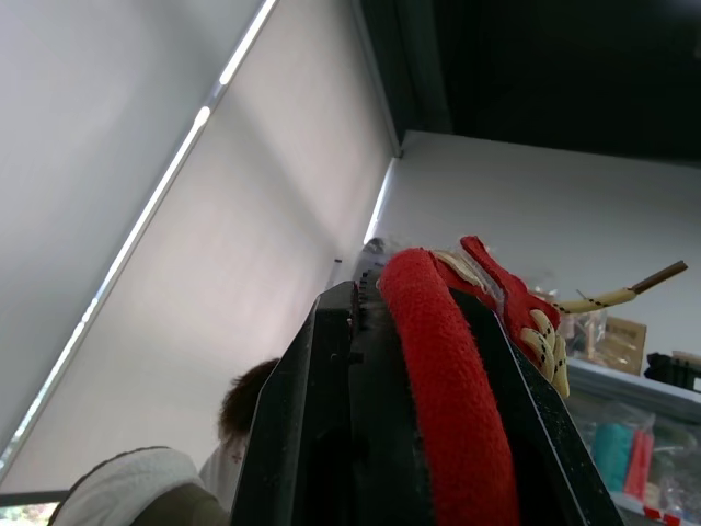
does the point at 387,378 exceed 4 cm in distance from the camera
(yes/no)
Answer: yes
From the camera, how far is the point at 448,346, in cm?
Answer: Somewhere near 6.2 cm.
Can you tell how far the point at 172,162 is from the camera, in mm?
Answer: Roughly 1193 mm from the viewpoint.
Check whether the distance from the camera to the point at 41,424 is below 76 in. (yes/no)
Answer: yes
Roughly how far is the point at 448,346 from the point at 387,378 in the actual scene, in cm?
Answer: Best guess: 1.1 cm.
